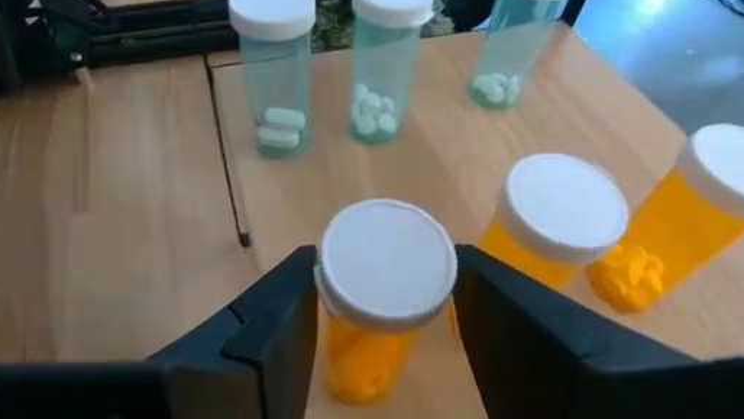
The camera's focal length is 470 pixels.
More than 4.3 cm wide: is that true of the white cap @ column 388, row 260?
no
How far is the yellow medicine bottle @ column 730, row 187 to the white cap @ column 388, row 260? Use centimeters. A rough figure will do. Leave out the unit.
9
